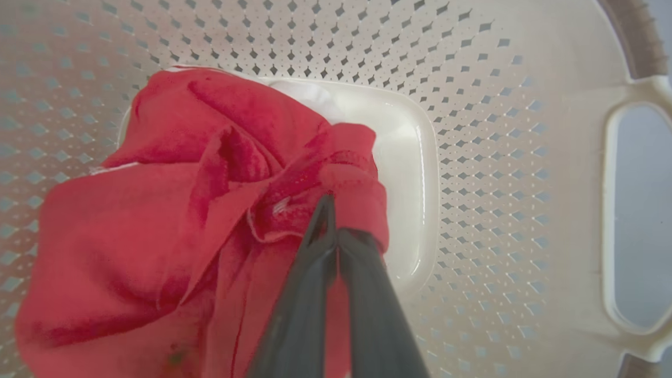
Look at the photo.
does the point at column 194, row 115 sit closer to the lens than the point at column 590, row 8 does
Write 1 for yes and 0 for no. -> 0
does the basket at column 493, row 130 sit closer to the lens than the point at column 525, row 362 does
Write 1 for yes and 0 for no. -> 0
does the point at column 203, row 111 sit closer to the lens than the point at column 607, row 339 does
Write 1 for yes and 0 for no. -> 0
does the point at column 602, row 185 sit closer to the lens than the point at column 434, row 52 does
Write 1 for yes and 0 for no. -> 1
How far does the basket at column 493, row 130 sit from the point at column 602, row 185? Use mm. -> 74
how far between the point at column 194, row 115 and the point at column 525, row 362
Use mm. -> 243
